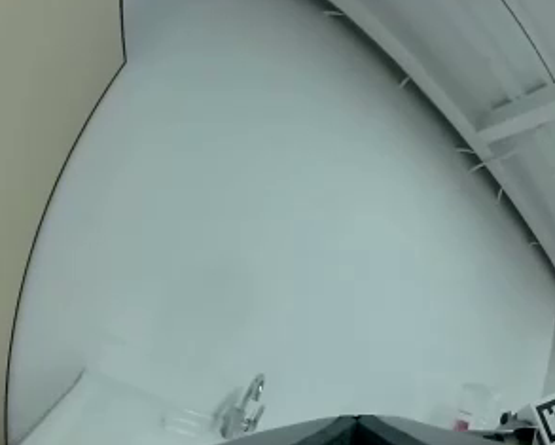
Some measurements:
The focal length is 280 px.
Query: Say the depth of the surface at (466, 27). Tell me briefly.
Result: Around 1.23 m.
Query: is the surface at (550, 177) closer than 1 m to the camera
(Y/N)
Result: N.
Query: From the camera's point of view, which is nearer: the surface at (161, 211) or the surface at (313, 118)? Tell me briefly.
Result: the surface at (161, 211)
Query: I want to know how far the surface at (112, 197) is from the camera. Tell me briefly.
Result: That's 0.97 m.
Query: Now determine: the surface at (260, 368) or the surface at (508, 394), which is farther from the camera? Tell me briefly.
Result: Farther: the surface at (508, 394)
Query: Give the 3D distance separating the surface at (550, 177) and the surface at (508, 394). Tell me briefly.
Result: My estimate is 1.77 m.
